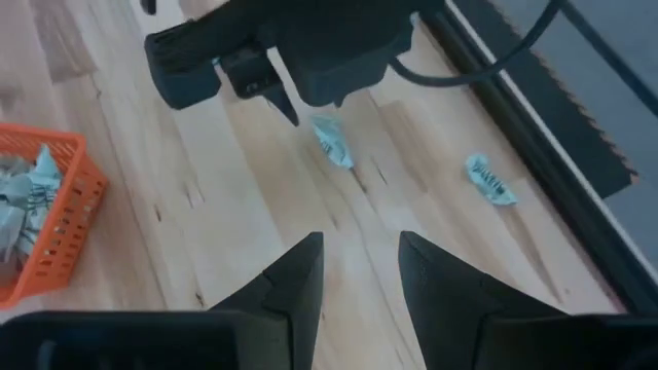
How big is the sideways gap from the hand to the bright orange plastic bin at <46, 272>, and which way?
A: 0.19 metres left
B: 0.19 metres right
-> A
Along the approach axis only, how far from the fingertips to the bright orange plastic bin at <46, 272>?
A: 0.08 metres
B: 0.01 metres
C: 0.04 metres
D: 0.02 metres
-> A
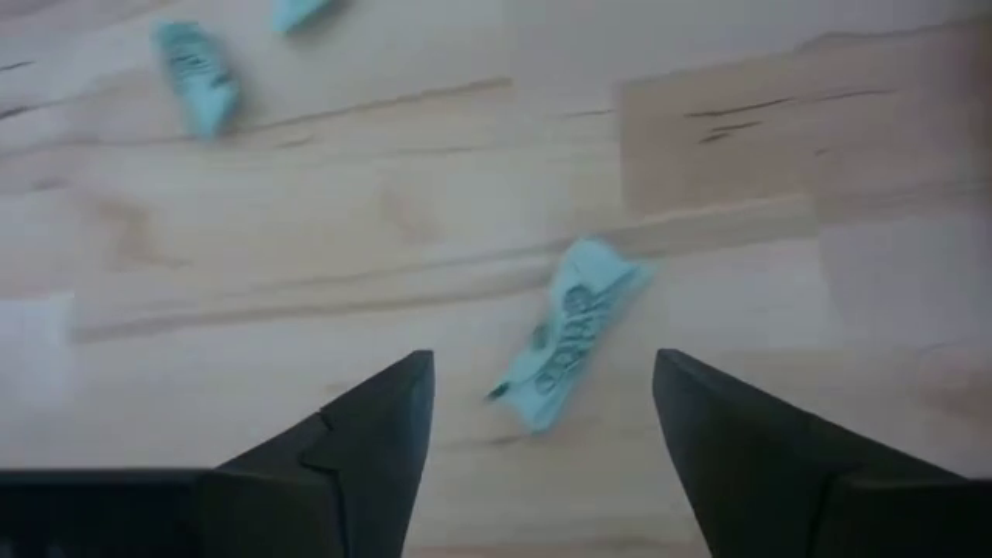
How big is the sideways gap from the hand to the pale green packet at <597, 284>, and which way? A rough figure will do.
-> 0.02 metres right
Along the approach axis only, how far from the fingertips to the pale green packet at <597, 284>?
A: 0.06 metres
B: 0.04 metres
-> B
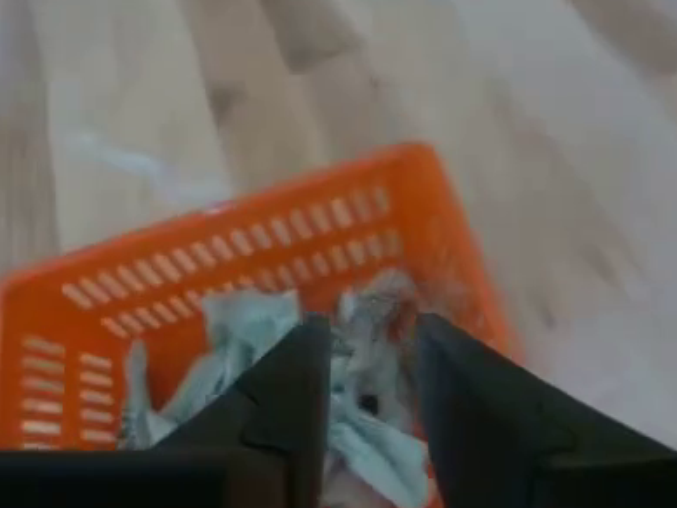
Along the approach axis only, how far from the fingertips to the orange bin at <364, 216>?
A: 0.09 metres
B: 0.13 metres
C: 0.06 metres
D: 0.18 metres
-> A
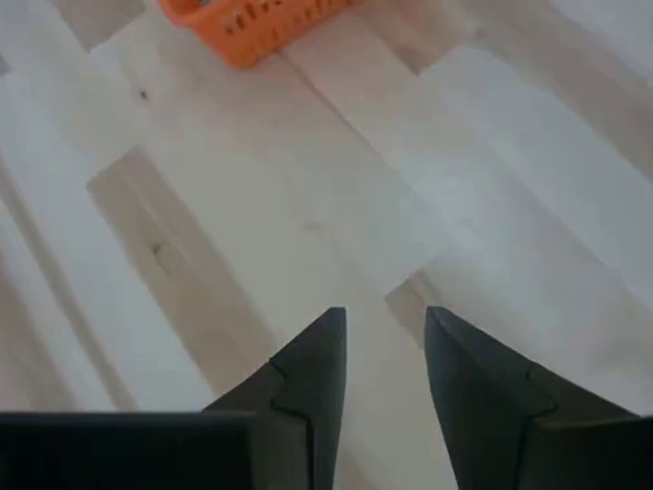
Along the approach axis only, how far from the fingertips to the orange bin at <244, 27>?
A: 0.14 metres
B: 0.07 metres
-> A
